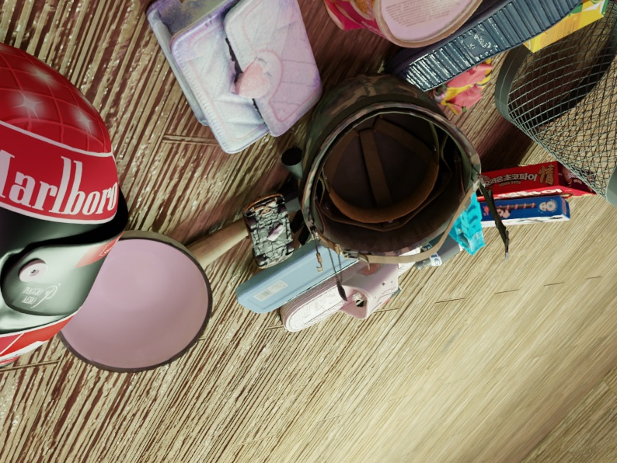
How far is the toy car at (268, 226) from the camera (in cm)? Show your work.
Edge pixels: (261, 198), (279, 263)
True span parallel to the image plane ≈ 7.4 cm
Span in the image = sqrt((279 - 261)^2 + (263 - 198)^2) = 67 px
Focal length ≈ 710 px
Depth = focal length * true span / span in the image = 710 * 7.4 / 67 = 78.4 cm
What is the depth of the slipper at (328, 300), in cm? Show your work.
Edge pixels: (289, 331), (409, 262)
True span parallel to the image plane ≈ 21.0 cm
Span in the image = sqrt((409 - 289)^2 + (331 - 262)^2) = 138 px
Depth = focal length * true span / span in the image = 710 * 21.0 / 138 = 108.0 cm
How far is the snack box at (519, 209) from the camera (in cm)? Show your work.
Edge pixels: (481, 213), (569, 207)
True span parallel to the image plane ≈ 13.9 cm
Span in the image = sqrt((569 - 481)^2 + (213 - 207)^2) = 88 px
Depth = focal length * true span / span in the image = 710 * 13.9 / 88 = 112.1 cm
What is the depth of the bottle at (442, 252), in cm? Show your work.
Edge pixels: (415, 266), (455, 241)
True span parallel to the image plane ≈ 7.8 cm
Span in the image = sqrt((455 - 415)^2 + (266 - 241)^2) = 47 px
Depth = focal length * true span / span in the image = 710 * 7.8 / 47 = 117.8 cm
